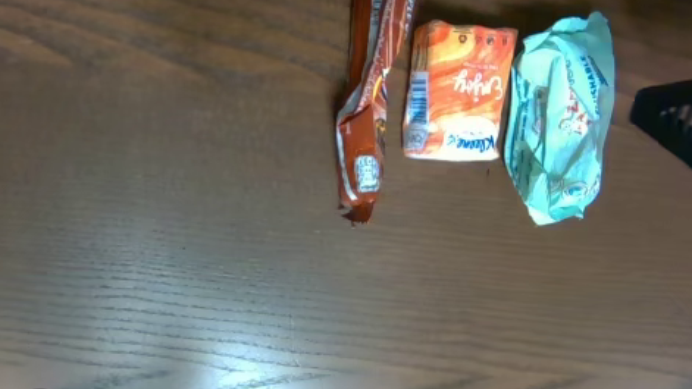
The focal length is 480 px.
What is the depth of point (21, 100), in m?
0.261
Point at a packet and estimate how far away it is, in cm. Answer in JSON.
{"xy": [463, 55], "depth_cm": 25.6}
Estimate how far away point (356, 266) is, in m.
0.310
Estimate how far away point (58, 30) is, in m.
0.256
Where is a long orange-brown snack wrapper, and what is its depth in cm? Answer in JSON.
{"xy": [381, 15], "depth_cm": 24.6}
